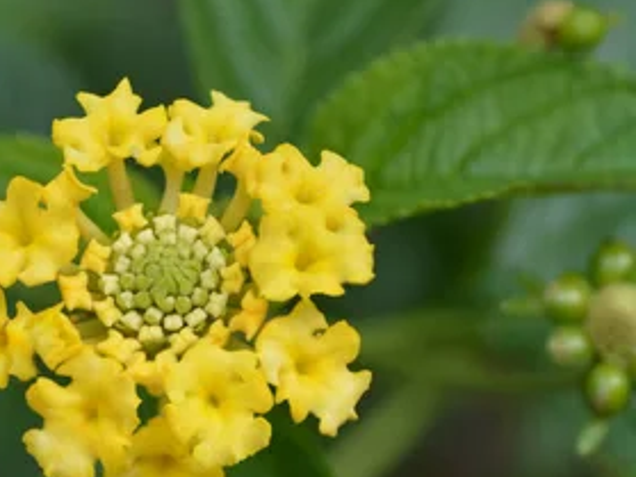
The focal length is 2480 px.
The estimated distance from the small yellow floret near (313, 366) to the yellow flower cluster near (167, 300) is 1.1 centimetres.
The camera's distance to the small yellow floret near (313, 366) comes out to 16.6 centimetres.
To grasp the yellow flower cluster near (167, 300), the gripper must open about 2.8 centimetres.
